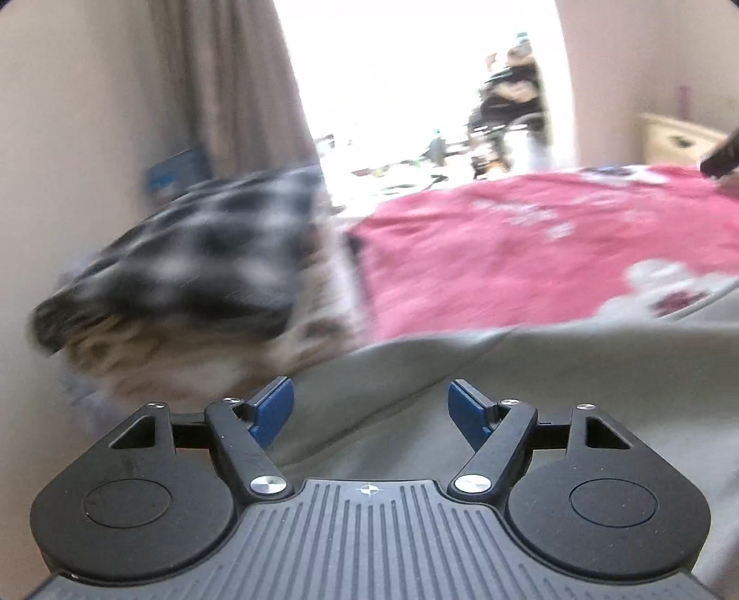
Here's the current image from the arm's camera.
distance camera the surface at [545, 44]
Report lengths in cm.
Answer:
118.5 cm
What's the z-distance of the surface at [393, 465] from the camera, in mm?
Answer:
183 mm
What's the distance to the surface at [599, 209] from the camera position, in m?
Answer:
0.423 m
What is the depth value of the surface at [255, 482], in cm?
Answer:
6.3 cm
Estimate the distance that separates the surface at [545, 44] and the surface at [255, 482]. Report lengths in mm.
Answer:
1925 mm
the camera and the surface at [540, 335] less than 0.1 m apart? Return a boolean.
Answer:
false
